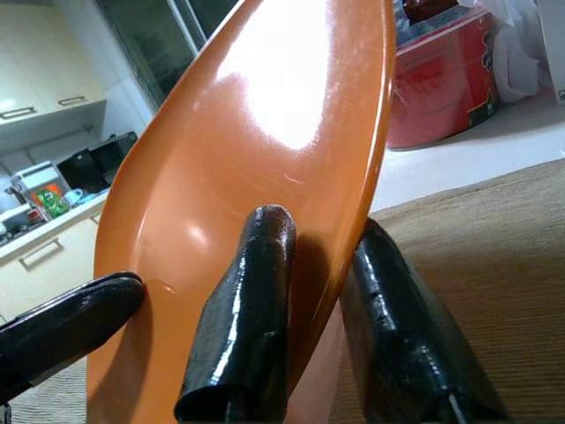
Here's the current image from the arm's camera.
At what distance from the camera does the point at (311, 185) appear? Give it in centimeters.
Maybe 12.0 centimetres.
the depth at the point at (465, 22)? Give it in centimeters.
Somewhere near 26.5 centimetres.
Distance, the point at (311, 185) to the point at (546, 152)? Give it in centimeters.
It's about 17.4 centimetres.
